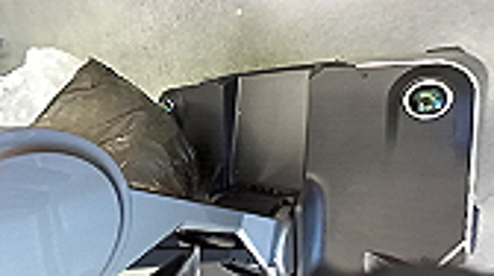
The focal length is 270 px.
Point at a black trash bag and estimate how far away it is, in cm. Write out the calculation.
Pixel: (101, 110)
Edge pixels: (62, 90), (198, 177)
Apparent size = √((198 − 62)² + (177 − 90)²) = 161 px
Physical size ≈ 26.8 cm
Distance from the camera = focal length × physical size ÷ apparent size = 270 × 26.8 ÷ 161 = 44.9 cm
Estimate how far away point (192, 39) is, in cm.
91.9
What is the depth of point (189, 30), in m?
0.92
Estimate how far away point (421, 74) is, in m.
0.36
